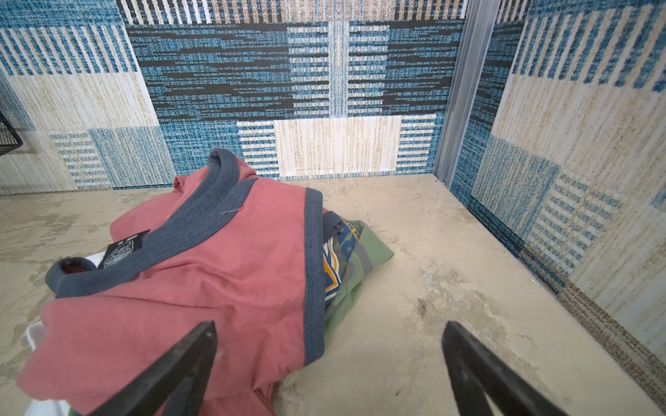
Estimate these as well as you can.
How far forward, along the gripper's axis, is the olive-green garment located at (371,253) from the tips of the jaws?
approximately 0.152 m
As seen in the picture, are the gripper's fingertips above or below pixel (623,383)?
above
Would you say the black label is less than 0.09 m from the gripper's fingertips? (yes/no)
no
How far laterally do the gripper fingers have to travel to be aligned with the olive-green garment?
right by 0.050 m
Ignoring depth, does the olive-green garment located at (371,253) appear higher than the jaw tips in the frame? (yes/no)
yes
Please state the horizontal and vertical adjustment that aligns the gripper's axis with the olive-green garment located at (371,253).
right by 0.050 m, then down by 0.078 m
